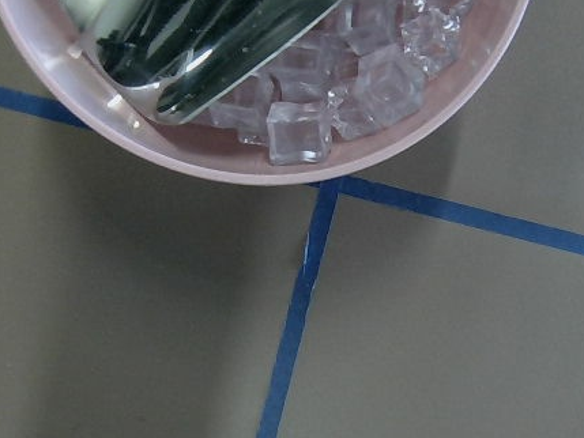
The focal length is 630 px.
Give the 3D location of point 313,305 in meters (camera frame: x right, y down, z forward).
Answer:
(0.011, 0.044, 0.319)

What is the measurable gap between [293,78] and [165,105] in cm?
5.5

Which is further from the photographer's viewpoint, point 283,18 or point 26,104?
point 26,104

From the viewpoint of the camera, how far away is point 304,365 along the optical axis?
0.32 meters

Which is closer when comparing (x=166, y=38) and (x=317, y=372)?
(x=166, y=38)

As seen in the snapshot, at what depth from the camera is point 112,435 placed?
321 mm

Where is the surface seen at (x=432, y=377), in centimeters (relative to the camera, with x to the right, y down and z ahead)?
(7.2, 8.1, 31.6)

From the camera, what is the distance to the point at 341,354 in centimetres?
31.7

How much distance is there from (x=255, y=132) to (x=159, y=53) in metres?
0.05

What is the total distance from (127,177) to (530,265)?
0.686ft

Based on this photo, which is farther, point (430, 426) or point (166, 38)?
point (430, 426)

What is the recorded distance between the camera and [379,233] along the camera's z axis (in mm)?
318

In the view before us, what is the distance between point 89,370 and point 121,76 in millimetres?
149

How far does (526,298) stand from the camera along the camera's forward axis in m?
0.31

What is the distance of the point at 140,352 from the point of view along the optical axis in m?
0.32

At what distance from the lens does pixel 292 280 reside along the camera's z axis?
0.32 m

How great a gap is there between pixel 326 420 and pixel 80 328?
0.432 feet

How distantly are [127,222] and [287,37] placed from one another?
0.13m

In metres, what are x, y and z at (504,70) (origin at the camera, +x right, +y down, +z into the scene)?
(0.108, -0.076, 0.317)

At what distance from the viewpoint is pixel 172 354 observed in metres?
0.32

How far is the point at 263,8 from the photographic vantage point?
250 mm
